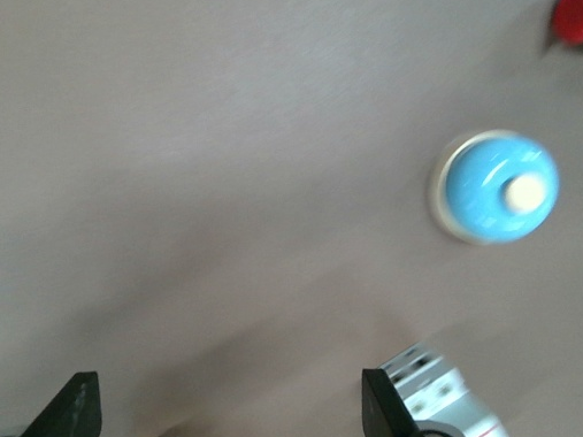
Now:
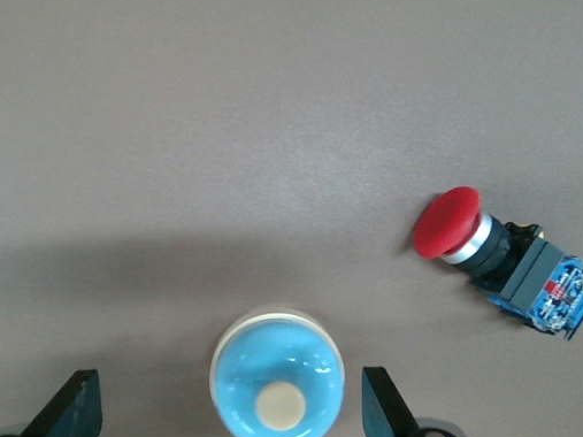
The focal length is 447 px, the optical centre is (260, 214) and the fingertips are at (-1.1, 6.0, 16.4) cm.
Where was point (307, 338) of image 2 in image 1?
[508, 143]
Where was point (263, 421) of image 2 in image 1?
[522, 207]
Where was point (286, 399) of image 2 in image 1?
[526, 187]
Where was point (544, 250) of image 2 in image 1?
out of view
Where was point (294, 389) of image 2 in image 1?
[528, 177]
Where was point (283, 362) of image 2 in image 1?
[507, 167]
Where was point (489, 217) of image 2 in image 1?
out of view
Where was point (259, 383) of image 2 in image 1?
[497, 189]
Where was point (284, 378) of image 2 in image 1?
[515, 175]
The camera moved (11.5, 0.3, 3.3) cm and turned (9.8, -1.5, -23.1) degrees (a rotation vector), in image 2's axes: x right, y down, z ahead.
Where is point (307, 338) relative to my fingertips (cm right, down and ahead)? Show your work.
In image 1: (508, 143)
Lens distortion: small
With the camera's turn undone = (508, 143) rotated by (-9.8, 1.5, 23.1) degrees = (518, 325)
Shift in x = 518 - 307 = 211 px
Pixels from centre = 518 - 260 = 258 px
Depth = (focal length · move right - pixels from centre · move ahead) / shift = (447 · 11.5 - 258 · 3.3) / 211 = (5140.5 - 851.4) / 211 = 4289.1 / 211 = 20.3 cm
Right of the camera = (x - centre x) · depth / focal length = (307 - 260) · 20.3 / 447 = 2.1 cm
Down from the camera = (y - centre y) · depth / focal length = (338 - 214) · 20.3 / 447 = 5.6 cm
Offset = (right, down, depth) - fingertips = (2.1, 5.6, 20.3) - (-1.1, 6.0, 16.4) = (3.2, -0.4, 3.9) cm
Between the fingers? no
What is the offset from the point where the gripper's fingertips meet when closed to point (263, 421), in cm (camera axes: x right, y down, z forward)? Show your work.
In image 1: (522, 207)
Lens distortion: small
With the camera's turn undone = (522, 207) rotated by (-9.8, 1.5, 23.1) degrees = (512, 394)
Shift in x = 512 - 263 = 249 px
Pixels from centre = 512 - 260 = 252 px
Depth = (focal length · move right - pixels from centre · move ahead) / shift = (447 · 11.5 - 252 · 3.3) / 249 = (5140.5 - 831.6) / 249 = 4308.9 / 249 = 17.3 cm
Right of the camera = (x - centre x) · depth / focal length = (263 - 260) · 17.3 / 447 = 0.1 cm
Down from the camera = (y - centre y) · depth / focal length = (421 - 214) · 17.3 / 447 = 8.0 cm
Offset = (right, down, depth) - fingertips = (0.1, 8.0, 17.3) - (-1.1, 6.0, 16.4) = (1.2, 2.0, 0.9) cm
Between the fingers? no
